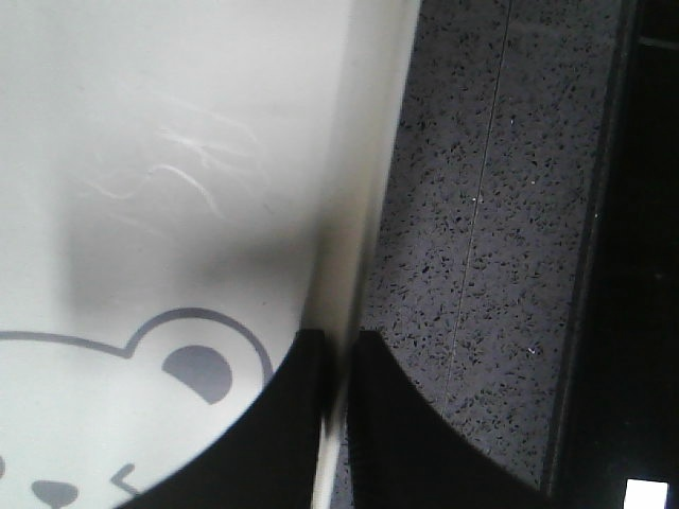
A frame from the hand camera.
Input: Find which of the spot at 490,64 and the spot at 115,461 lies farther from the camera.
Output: The spot at 490,64 is the farther one.
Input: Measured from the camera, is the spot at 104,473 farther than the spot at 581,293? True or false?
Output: False
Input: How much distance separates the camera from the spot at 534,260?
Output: Around 10.0 in.
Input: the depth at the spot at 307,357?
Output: 3.9 in from the camera.
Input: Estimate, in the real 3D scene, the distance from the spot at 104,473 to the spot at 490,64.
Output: They're about 8.8 in apart.
